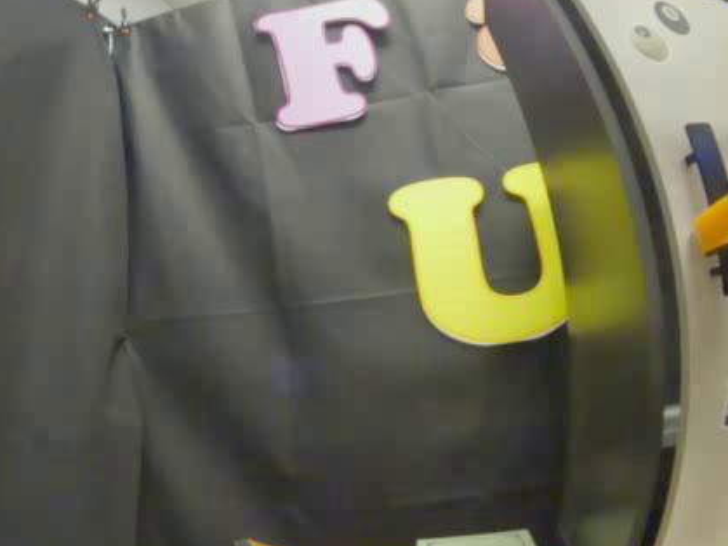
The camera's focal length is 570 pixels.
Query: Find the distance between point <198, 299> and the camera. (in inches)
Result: 41.1
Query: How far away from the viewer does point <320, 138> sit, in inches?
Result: 43.9
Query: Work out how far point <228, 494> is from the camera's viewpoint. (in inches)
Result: 39.1
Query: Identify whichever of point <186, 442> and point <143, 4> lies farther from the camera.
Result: point <143, 4>
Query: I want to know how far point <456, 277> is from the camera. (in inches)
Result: 40.0
